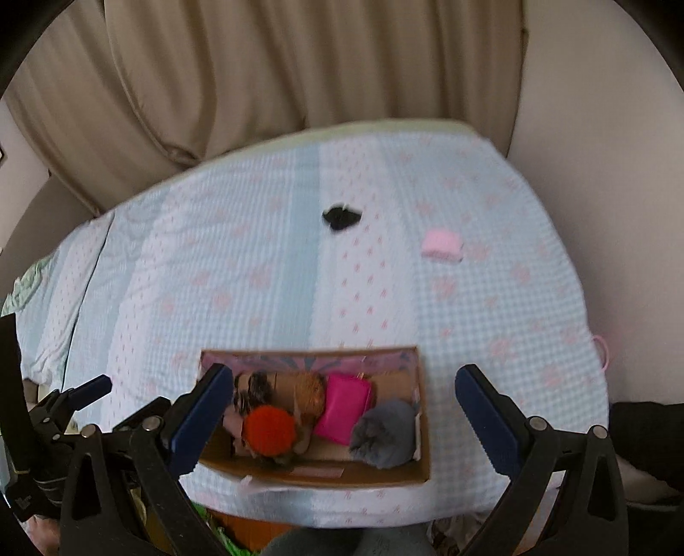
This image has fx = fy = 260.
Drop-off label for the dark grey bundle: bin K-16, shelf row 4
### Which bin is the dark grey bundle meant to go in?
It goes in bin K-16.

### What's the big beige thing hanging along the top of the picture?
It's a curtain.

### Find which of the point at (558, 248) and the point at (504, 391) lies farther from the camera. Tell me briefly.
Farther: the point at (558, 248)

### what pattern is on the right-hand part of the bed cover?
blue and white checks with pink patches

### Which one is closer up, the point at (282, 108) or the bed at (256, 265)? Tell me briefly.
Pretty sure it's the bed at (256, 265).

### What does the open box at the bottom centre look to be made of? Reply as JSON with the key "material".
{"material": "cardboard"}

